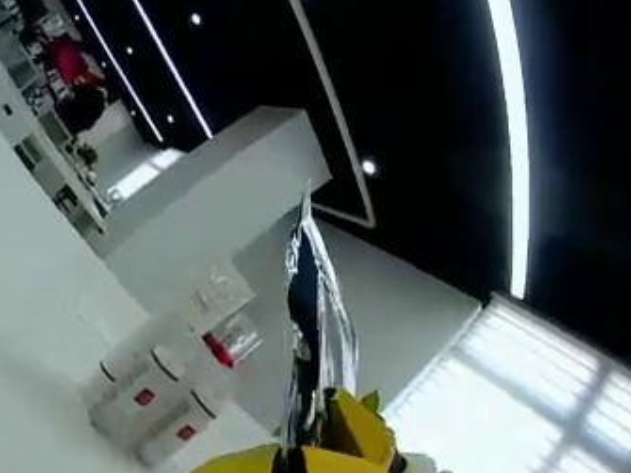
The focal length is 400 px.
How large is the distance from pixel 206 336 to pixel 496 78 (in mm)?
2187

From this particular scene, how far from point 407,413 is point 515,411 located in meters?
0.737

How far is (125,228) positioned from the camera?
2617mm

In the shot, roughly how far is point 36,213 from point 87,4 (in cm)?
580.5

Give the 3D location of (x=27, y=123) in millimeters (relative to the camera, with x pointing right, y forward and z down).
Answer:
(-1563, 1711, -661)

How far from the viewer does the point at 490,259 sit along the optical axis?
2.854m

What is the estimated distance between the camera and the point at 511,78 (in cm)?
156.3

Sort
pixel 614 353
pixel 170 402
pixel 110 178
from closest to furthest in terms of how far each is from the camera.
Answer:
1. pixel 170 402
2. pixel 614 353
3. pixel 110 178

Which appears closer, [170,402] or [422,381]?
[170,402]

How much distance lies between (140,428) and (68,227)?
2.464ft

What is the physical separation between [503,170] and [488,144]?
19.1 cm

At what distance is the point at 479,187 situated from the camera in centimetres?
254.5

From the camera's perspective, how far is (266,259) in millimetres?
3850

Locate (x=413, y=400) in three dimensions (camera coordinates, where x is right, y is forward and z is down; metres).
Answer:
(0.681, 2.486, 1.096)

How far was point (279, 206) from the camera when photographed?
323.4 centimetres

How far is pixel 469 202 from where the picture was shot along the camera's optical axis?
2.699m

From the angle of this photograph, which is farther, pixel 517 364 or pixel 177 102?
pixel 177 102

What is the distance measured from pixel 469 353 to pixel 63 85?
14.568ft

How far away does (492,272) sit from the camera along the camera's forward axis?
114.62 inches

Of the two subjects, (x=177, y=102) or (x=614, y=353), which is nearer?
(x=614, y=353)

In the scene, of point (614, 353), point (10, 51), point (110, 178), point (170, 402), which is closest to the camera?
point (170, 402)

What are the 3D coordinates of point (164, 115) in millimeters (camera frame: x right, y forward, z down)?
(-1993, 4925, -1653)

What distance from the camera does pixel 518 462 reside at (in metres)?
1.919
